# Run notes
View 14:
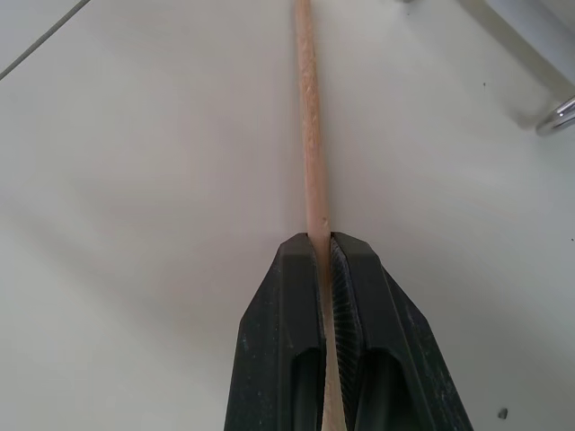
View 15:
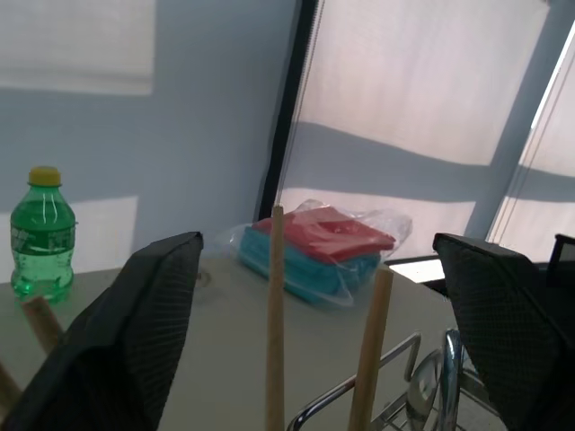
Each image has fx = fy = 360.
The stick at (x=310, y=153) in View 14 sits 9.8 cm from the camera.
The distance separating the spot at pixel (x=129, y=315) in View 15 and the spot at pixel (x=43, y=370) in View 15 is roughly 1.5 cm.
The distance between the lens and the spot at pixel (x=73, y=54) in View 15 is 57.3 cm.
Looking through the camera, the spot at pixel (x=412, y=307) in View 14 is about 6.9 cm away.
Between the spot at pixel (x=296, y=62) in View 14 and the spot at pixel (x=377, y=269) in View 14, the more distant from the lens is the spot at pixel (x=296, y=62) in View 14.
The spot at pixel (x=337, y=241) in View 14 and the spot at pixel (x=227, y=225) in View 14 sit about 3.1 cm from each other.
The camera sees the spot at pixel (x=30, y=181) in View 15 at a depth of 38.9 cm.
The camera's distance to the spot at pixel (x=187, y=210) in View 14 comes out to 10.0 cm.
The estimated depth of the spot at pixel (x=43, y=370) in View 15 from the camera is 5.6 cm.
